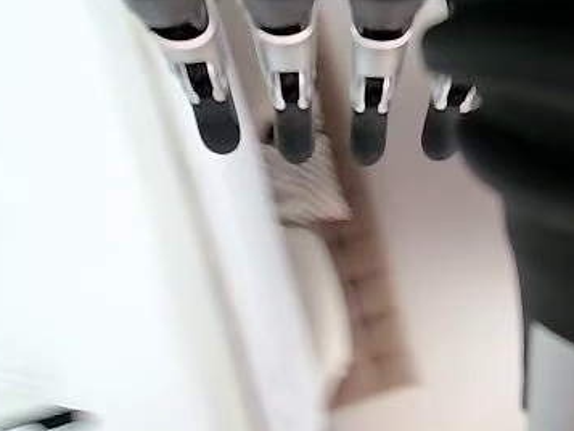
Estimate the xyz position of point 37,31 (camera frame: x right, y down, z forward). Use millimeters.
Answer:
(-283, -205, 665)

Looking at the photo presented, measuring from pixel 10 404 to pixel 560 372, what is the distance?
1.552 ft

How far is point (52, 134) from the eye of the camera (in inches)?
24.77

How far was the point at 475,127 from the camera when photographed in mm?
72

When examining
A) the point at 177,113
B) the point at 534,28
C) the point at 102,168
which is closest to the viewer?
the point at 534,28

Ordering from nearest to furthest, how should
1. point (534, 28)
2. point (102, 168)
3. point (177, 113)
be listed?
1. point (534, 28)
2. point (102, 168)
3. point (177, 113)

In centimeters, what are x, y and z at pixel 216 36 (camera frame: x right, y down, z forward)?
(-1.7, -4.3, 13.6)

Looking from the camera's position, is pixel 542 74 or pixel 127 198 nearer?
pixel 542 74

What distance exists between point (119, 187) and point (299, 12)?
2.217 feet

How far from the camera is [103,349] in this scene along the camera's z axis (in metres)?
0.59

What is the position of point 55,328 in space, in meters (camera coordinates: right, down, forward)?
(-0.233, 0.117, 0.525)

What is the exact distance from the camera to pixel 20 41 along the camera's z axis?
62.3 cm

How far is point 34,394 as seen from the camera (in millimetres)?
469

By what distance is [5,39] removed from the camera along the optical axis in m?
0.60

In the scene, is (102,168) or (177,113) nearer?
(102,168)

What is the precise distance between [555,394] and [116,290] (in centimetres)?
63.1

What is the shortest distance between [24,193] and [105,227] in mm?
144

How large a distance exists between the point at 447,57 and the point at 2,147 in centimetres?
55.3

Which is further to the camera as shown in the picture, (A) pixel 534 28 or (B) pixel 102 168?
(B) pixel 102 168

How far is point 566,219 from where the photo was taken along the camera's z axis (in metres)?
0.07

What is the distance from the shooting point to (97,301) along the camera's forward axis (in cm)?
61.0

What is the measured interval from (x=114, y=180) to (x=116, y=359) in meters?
0.26

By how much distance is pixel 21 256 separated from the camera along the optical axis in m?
0.51
